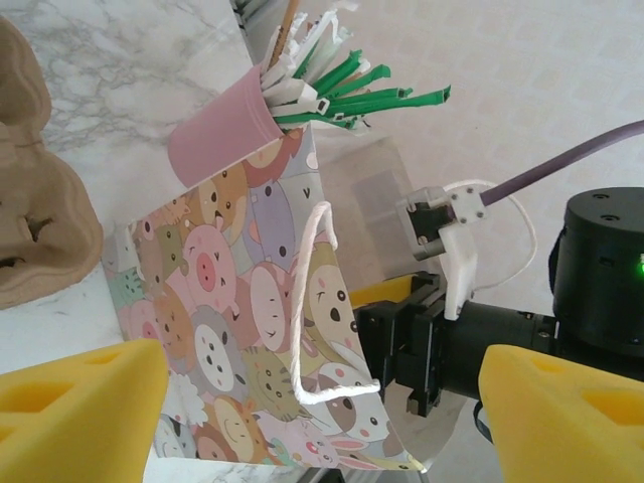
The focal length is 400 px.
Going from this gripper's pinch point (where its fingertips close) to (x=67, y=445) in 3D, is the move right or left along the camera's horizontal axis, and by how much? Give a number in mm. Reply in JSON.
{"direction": "left", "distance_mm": 40}

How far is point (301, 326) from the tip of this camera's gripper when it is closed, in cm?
12.7

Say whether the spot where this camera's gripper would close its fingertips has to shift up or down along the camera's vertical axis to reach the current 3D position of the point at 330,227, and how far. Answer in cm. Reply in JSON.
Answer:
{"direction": "up", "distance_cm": 3.6}

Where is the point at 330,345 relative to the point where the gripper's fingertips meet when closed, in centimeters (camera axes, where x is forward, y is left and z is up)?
(11.4, -0.4, -2.7)

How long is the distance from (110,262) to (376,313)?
0.883ft

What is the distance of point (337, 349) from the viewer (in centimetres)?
20.7

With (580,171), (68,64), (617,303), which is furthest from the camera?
(580,171)

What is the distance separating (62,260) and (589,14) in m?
0.617

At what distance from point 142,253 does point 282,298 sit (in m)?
0.151

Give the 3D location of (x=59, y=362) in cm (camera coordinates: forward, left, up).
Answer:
(7.7, 5.2, -2.4)

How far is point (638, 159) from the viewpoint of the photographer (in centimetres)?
47.3

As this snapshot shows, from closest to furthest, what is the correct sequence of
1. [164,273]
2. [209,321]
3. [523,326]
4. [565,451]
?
1. [565,451]
2. [523,326]
3. [209,321]
4. [164,273]

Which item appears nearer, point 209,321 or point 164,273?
point 209,321

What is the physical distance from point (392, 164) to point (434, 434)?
18.9cm

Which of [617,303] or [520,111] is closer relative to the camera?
[617,303]

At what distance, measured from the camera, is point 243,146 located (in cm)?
41.2

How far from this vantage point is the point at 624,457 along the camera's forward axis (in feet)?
0.172

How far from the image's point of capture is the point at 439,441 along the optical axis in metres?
0.251

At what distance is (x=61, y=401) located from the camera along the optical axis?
0.064 metres

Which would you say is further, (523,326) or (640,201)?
(523,326)

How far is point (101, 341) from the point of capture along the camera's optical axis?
35.0 cm

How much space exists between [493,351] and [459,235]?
0.476 feet

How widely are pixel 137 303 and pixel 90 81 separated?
0.253m

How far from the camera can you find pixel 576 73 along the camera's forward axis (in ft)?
1.602

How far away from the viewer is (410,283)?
29.6 cm

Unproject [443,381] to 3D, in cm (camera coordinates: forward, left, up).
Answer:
(22.7, -7.1, -8.2)

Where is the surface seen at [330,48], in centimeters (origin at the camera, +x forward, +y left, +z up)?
(41.5, -1.0, 20.2)
